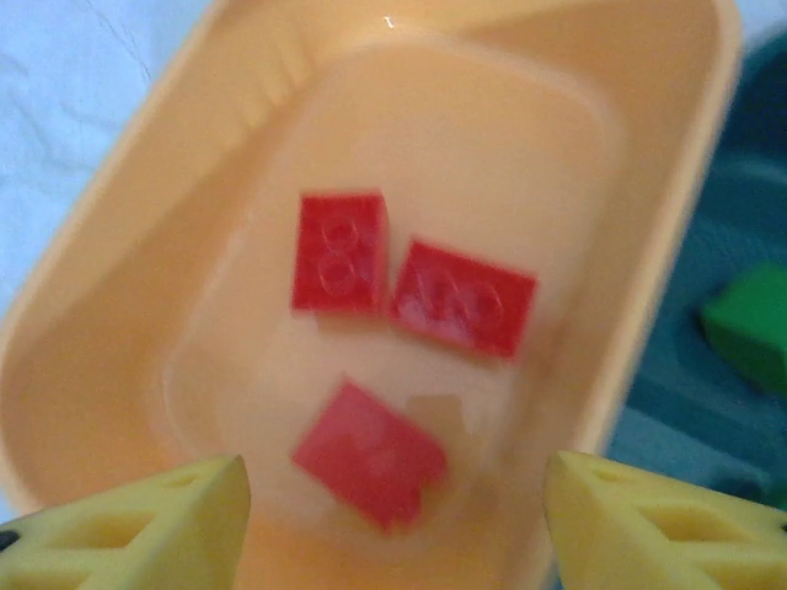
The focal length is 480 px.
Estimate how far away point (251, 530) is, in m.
0.167
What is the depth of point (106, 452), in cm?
16.0
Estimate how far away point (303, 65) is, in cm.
21.3
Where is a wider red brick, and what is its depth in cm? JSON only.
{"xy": [464, 299], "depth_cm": 16.8}
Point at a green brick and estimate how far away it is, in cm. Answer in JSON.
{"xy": [750, 325], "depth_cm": 16.5}
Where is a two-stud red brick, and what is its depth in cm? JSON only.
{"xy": [341, 250], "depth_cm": 17.5}
